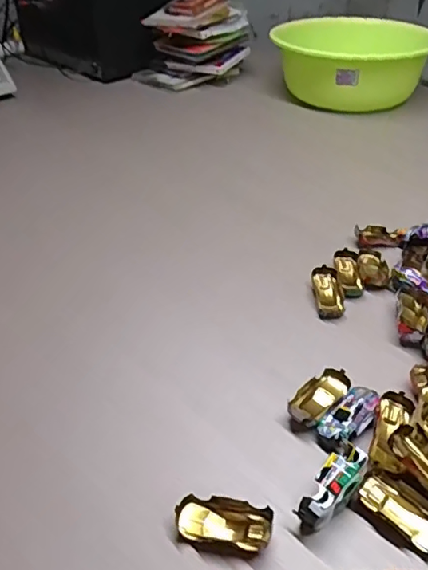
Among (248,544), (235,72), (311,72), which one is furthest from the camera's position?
(235,72)

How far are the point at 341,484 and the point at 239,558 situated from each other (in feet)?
0.266

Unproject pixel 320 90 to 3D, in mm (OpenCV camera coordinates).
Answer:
(193, -350, 948)

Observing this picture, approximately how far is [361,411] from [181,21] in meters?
0.904

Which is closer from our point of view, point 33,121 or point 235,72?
point 33,121

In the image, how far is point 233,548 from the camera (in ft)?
1.123

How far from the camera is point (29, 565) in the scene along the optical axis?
123.3cm

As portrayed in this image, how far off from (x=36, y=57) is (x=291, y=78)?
2.315 ft

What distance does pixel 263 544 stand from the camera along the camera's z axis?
1.118 feet

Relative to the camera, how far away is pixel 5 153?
1.012m

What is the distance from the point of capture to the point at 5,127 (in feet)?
3.377

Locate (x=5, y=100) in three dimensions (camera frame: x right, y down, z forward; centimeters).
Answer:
(-40.6, -36.2, 106.8)

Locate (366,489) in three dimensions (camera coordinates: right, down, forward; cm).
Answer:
(10.8, 14.4, 36.9)

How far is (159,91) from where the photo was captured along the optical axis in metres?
1.098

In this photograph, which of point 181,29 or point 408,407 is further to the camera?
point 181,29

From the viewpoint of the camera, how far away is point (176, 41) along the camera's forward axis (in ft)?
3.510

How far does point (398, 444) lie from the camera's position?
1.247 feet

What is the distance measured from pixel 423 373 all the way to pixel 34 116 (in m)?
0.896

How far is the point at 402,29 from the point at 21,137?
2.357ft

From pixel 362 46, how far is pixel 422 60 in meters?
0.134

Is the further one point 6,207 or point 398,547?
point 6,207

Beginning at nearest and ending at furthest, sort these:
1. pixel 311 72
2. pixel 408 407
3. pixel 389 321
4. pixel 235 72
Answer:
pixel 408 407
pixel 389 321
pixel 311 72
pixel 235 72

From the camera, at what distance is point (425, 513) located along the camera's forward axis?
355 mm
